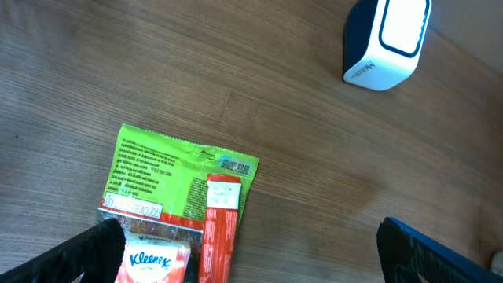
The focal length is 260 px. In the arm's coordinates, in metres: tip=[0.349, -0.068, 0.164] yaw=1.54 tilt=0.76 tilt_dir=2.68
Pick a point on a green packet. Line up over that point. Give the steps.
Green packet: pixel (156, 189)
Going straight down, the gripper lands at: (188, 211)
Offset right in the image ≈ -0.030 m
Offset up in the image ≈ 0.020 m
Image right, in the arm's axes = (cos(yaw), sin(yaw)) = (cos(1.54), sin(1.54)) = (0.031, 1.000)
Image up, in the arm's axes = (-sin(yaw), cos(yaw)) = (-1.000, 0.031)
Move = offset right × image right + offset up × image up = -0.030 × (0.031, 1.000) + 0.020 × (-1.000, 0.031) = (-0.021, -0.029) m
Goal = tip + move = (0.349, -0.068) + (-0.021, -0.029) = (0.328, -0.097) m
Distance to move = √((-0.021)² + (-0.029)²) = 0.036 m
Lined up already (within 0.02 m)? 0.036 ≥ 0.02, so no
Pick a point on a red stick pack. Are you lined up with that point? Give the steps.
Red stick pack: pixel (224, 185)
Going straight down, the gripper lands at: (188, 211)
Offset right in the image ≈ 0.031 m
Offset up in the image ≈ 0.025 m
Image right, in the arm's axes = (cos(yaw), sin(yaw)) = (cos(1.54), sin(1.54)) = (0.031, 1.000)
Image up, in the arm's axes = (-sin(yaw), cos(yaw)) = (-1.000, 0.031)
Move = offset right × image right + offset up × image up = 0.031 × (0.031, 1.000) + 0.025 × (-1.000, 0.031) = (-0.024, 0.032) m
Goal = tip + move = (0.349, -0.068) + (-0.024, 0.032) = (0.325, -0.036) m
Distance to move = √((-0.024)² + 0.032²) = 0.040 m
Lined up (within 0.02 m)? 0.040 ≥ 0.02, so no
